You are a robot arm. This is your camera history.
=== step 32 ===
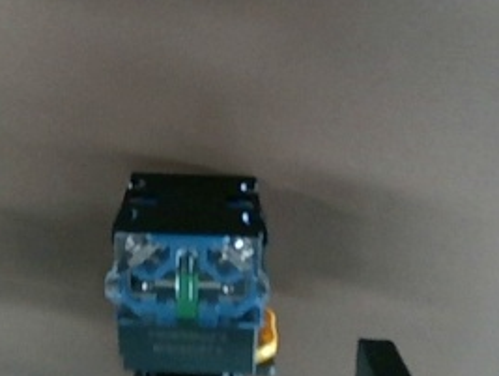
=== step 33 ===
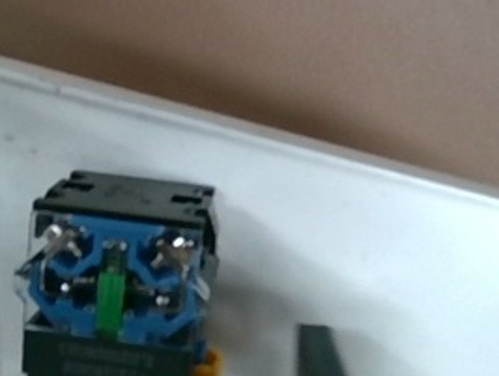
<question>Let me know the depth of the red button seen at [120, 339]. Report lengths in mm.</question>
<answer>Approximately 154 millimeters</answer>
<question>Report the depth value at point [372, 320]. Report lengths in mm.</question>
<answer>Approximately 187 millimeters</answer>
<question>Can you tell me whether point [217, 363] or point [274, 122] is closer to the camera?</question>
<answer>Point [217, 363]</answer>
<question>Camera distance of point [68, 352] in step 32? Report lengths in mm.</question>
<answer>Approximately 211 millimeters</answer>
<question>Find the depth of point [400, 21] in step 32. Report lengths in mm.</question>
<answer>Approximately 165 millimeters</answer>
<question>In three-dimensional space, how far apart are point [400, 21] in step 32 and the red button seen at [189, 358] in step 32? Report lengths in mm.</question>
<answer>Approximately 93 millimeters</answer>
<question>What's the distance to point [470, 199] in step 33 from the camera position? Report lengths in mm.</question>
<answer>Approximately 172 millimeters</answer>
